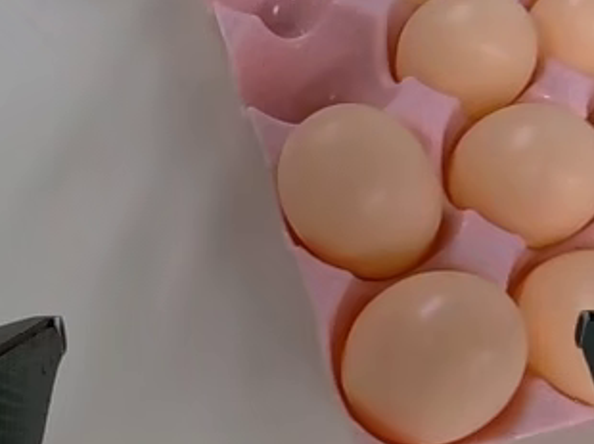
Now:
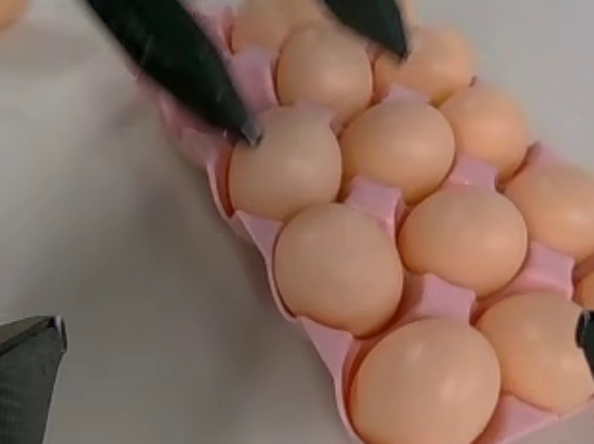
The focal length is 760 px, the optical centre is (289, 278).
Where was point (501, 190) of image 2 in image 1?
out of view
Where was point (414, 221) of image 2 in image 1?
[469, 141]
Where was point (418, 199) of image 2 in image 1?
[482, 114]
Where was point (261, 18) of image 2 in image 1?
out of view
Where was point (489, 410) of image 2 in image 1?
[507, 393]
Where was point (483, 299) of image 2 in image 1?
[538, 250]
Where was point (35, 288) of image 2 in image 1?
[30, 172]
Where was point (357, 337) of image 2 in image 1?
[363, 279]
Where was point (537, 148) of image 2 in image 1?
out of view
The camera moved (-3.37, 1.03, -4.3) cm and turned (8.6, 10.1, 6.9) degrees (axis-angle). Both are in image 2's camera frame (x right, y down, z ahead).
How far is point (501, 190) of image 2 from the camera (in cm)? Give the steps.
In image 1: out of view, so can't triangulate
Estimated depth ≈ 29.2 cm
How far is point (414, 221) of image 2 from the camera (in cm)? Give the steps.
In image 1: (469, 141)
Lens distortion: small
Without the rotation = (469, 141) rotated by (-8.6, -10.1, -6.9) degrees = (320, 247)
Shift in x = 320 − 414 = -94 px
Pixels from centre = 320 − 289 = 31 px
Depth = (focal length × move right − pixels from centre × move ahead) / shift = (760 × (-3.37) − 31 × (-4.3)) / (-94) = (-2561.2 − (-133.3)) / (-94) = -2427.9 / (-94) = 25.8 cm
